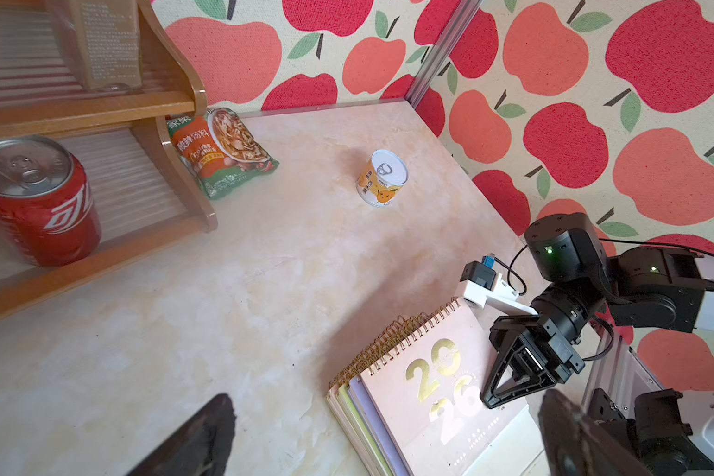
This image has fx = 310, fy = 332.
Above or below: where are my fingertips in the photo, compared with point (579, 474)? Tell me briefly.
The fingertips appear above point (579, 474) in the photo.
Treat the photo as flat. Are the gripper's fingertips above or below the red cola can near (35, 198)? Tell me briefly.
In the photo, the gripper's fingertips are below the red cola can near (35, 198).
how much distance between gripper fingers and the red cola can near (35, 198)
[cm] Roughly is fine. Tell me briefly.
Distance is 29 cm.
